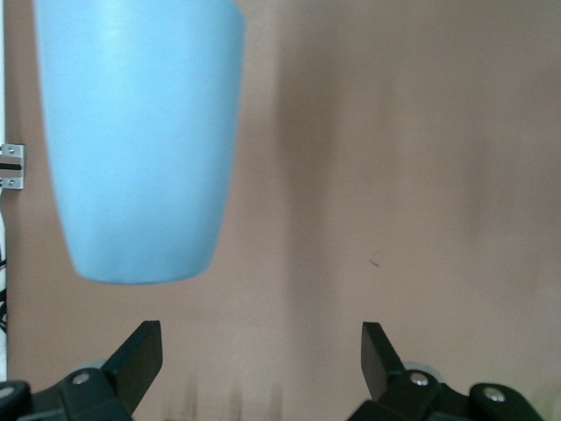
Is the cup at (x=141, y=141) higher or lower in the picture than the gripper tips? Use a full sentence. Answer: In the picture, the cup at (x=141, y=141) appears higher than the gripper tips.
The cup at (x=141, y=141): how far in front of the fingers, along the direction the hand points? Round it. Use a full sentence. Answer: In the pointing direction, the distance still to close between the jaws and the cup at (x=141, y=141) is 2 centimeters.
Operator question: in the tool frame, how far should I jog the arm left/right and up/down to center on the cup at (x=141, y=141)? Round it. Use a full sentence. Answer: In the gripper frame, pointing the fingers straight at the cup at (x=141, y=141) calls for a shift of 6 centimeters to the left and 10 centimeters up.
